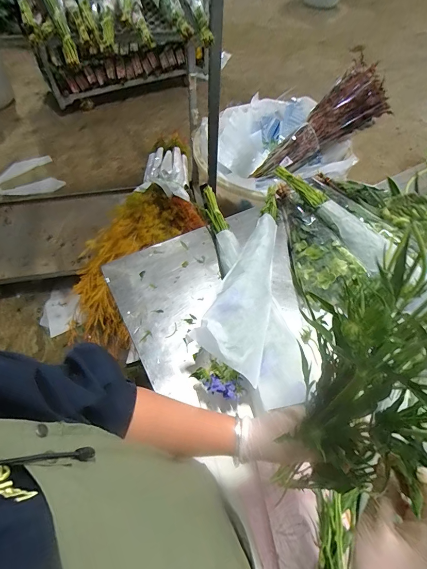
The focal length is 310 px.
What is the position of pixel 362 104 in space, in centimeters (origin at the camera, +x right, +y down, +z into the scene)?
(61.6, -74.6, 129.9)

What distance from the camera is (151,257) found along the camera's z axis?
2.613ft

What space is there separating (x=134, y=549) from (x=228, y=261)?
0.598 meters

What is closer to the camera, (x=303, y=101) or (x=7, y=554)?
(x=7, y=554)

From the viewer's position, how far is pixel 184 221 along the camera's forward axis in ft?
4.420

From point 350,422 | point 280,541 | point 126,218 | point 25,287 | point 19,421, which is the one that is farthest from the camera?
point 25,287

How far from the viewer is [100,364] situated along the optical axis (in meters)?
0.346

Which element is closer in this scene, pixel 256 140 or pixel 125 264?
pixel 125 264

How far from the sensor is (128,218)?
127.1 centimetres

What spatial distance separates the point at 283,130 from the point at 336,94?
0.260 meters

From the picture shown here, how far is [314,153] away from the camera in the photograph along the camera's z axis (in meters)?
1.415

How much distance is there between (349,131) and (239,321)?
1198 millimetres

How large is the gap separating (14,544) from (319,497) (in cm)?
51.6

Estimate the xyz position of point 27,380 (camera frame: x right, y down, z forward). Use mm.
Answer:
(-135, 69, 227)

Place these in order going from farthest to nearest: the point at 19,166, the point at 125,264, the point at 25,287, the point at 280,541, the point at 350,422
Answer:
the point at 19,166 > the point at 25,287 > the point at 125,264 > the point at 280,541 > the point at 350,422

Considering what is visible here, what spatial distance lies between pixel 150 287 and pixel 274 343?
31.7 centimetres

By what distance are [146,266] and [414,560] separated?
67.9 cm

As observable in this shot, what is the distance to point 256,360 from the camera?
1.886ft

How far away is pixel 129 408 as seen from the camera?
343 millimetres

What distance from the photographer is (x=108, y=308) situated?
1.260m

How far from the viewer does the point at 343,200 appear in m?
0.836

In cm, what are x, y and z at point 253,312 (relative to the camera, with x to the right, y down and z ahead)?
(7.9, 5.5, 61.0)

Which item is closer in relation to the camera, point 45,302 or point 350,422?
point 350,422
